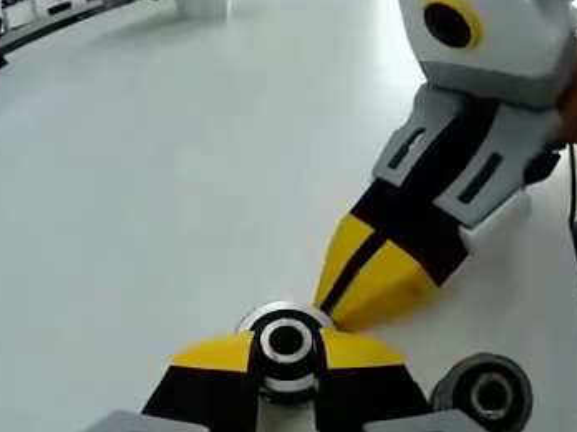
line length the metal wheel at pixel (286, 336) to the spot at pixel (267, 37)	49 cm
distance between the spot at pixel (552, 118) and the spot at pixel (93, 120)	38 cm
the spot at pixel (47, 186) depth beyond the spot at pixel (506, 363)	12 cm
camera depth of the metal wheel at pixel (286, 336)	13 cm
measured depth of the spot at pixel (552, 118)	11 cm
